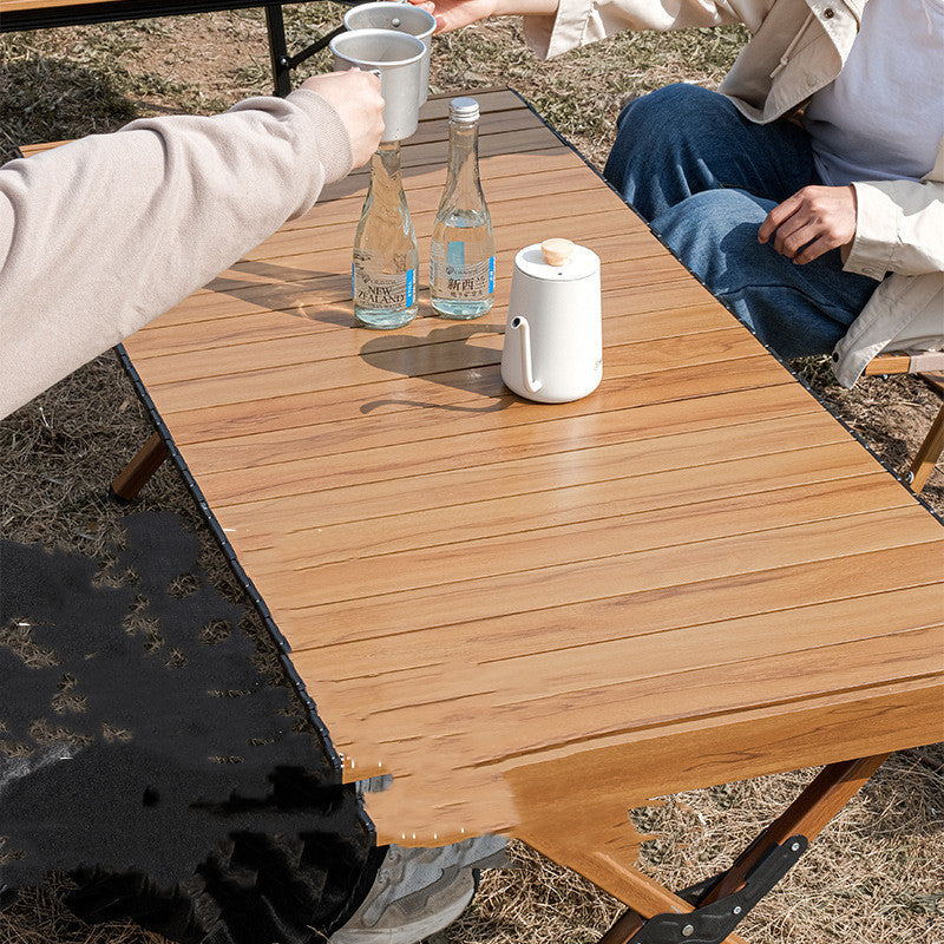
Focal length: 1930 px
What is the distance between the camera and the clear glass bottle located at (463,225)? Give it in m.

1.91m.

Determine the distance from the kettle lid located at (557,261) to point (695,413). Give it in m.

0.21m.

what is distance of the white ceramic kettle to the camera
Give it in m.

1.78m.

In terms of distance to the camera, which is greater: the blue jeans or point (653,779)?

The blue jeans.

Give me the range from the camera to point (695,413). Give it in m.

1.85m.

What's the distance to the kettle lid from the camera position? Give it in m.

1.77m.

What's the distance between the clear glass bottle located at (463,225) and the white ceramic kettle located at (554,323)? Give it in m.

0.19m.

